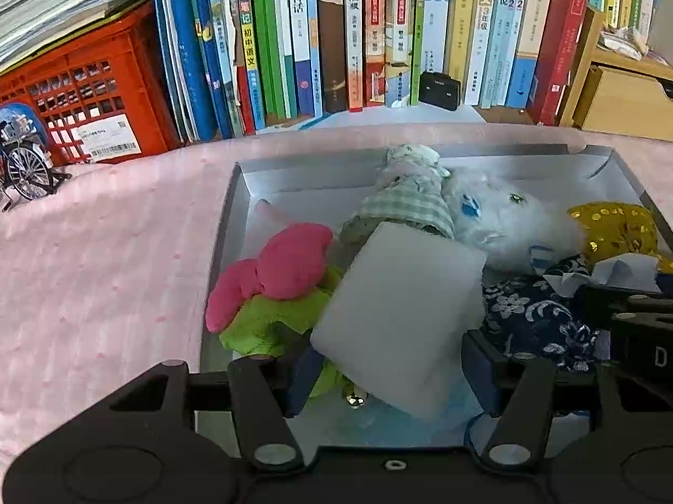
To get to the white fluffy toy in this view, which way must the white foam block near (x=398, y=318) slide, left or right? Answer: right
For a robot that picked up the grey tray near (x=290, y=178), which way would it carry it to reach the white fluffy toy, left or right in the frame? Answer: right
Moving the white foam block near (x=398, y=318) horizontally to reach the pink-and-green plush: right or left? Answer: left
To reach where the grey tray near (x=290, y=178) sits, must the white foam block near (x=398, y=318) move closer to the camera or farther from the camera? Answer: farther
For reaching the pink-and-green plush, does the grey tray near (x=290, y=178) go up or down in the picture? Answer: down
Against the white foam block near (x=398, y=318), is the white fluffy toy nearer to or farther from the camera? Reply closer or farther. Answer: farther
